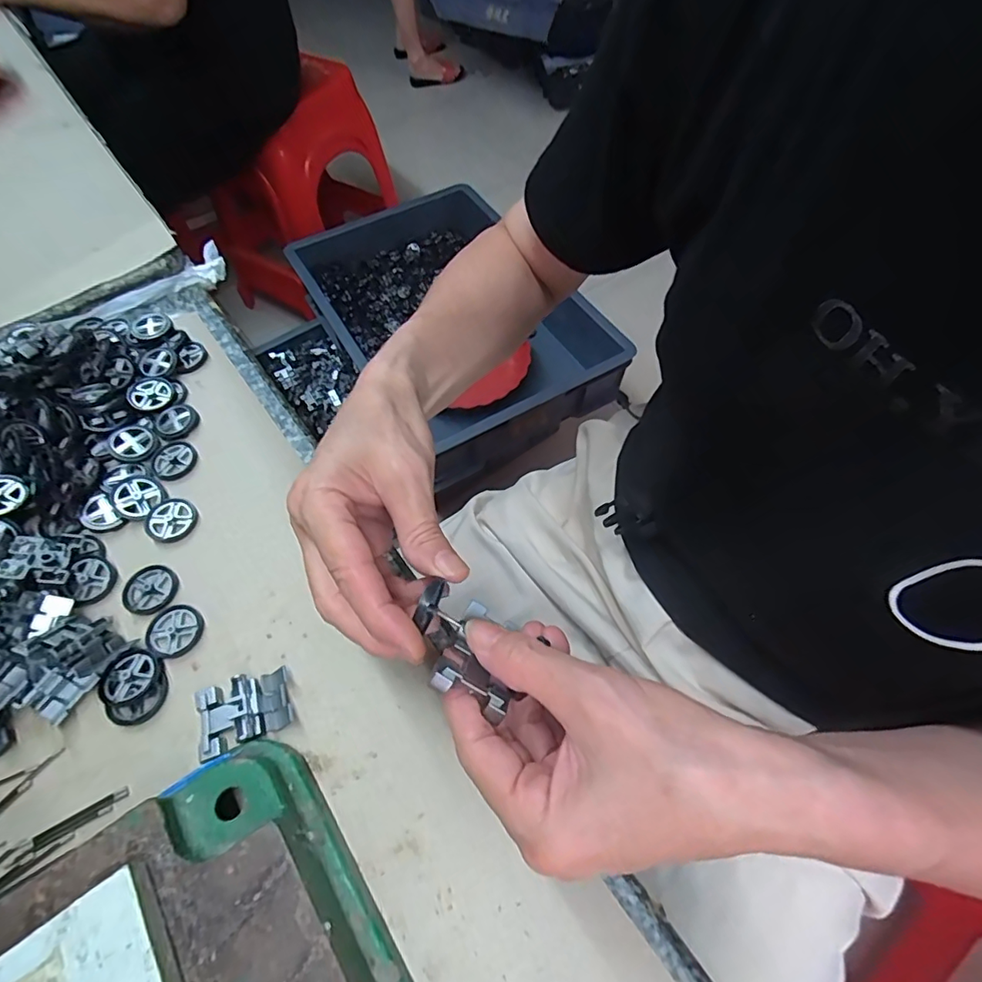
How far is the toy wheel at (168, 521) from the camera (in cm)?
31.3
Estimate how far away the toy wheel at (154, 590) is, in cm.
29.1
